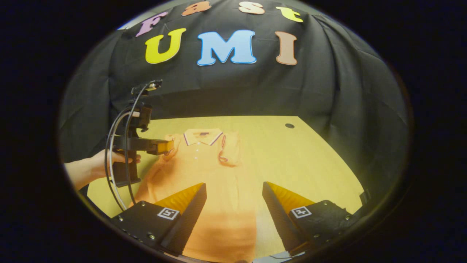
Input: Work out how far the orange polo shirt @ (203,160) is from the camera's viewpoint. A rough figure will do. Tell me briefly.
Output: Roughly 14 in.
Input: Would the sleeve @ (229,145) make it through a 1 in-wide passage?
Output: No.
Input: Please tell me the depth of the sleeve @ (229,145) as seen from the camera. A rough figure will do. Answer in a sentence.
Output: It's 16 in away.
